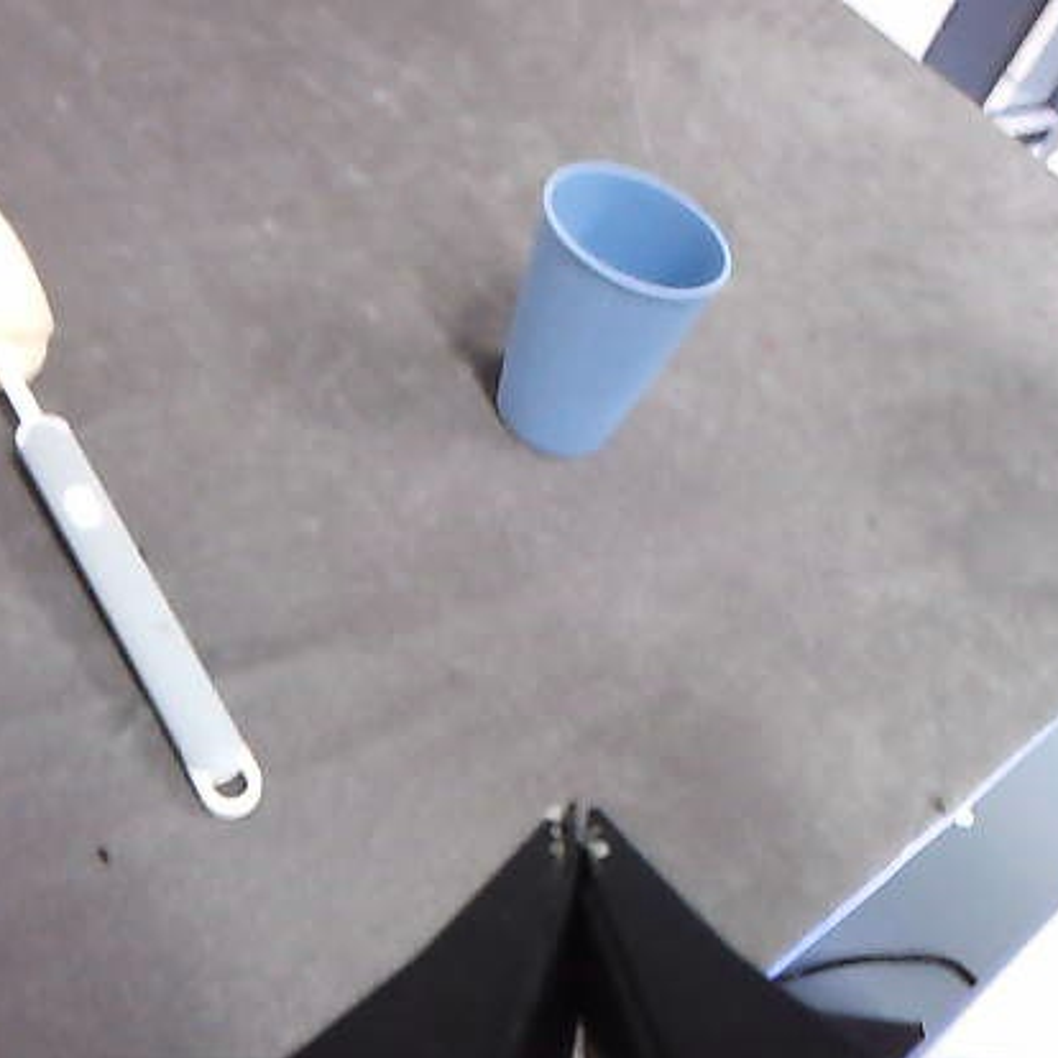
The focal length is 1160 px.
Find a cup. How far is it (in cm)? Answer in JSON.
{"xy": [594, 333], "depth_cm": 47.5}
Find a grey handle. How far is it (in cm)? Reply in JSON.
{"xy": [218, 765], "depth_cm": 37.3}
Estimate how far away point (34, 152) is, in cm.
53.7
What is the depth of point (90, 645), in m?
0.39
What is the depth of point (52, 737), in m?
0.37
